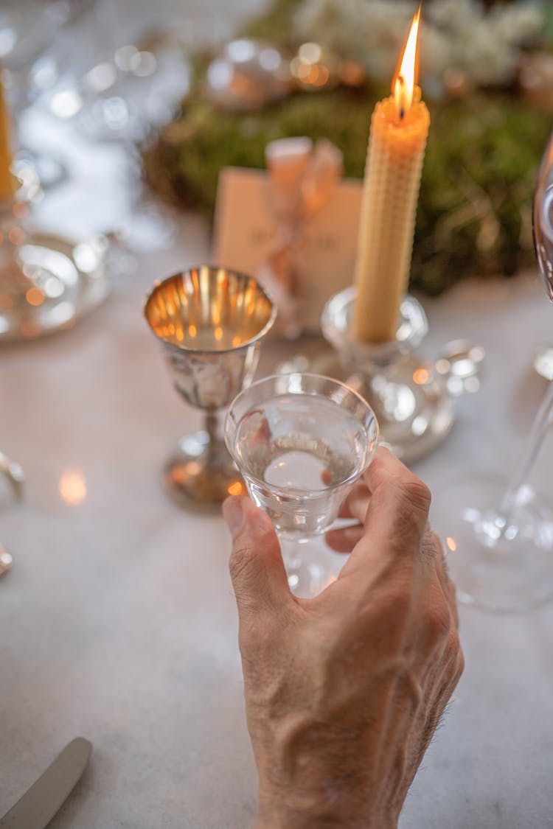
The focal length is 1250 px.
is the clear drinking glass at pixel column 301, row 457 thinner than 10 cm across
yep
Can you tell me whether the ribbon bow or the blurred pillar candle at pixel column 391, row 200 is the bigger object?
the blurred pillar candle
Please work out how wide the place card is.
roughly 7.0 cm
